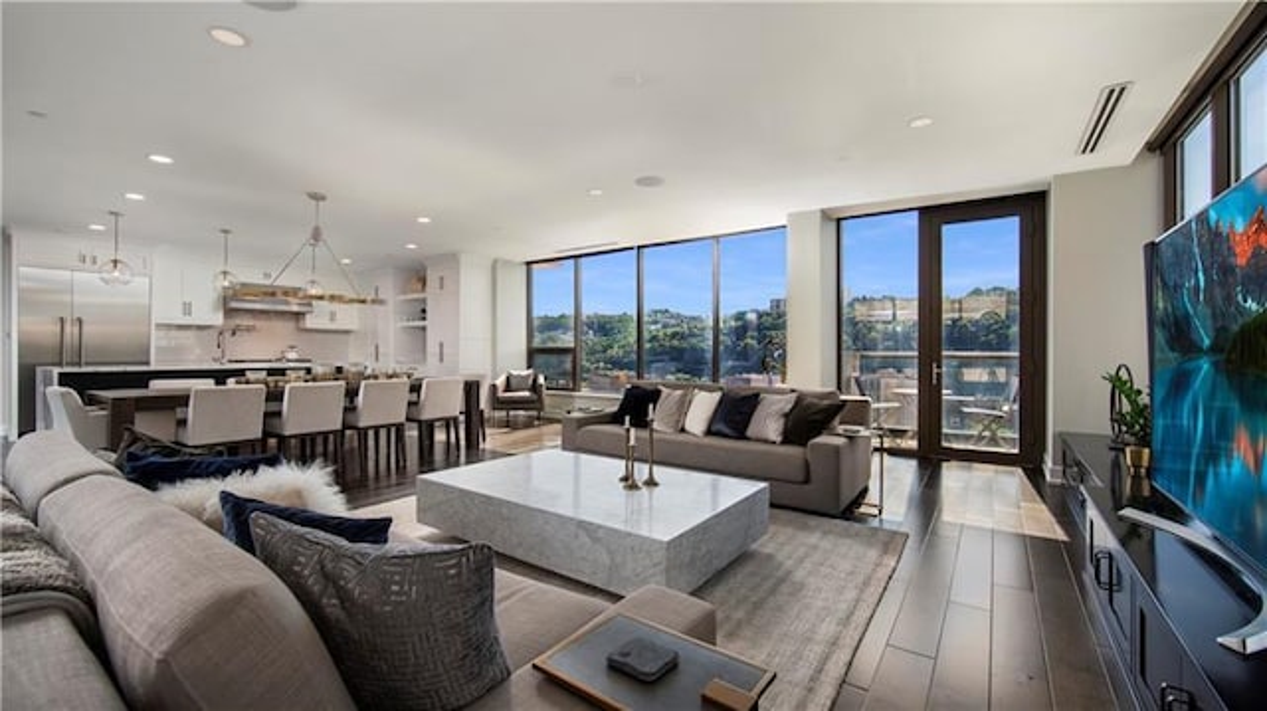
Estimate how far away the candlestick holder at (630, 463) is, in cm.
308.8
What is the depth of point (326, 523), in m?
1.229
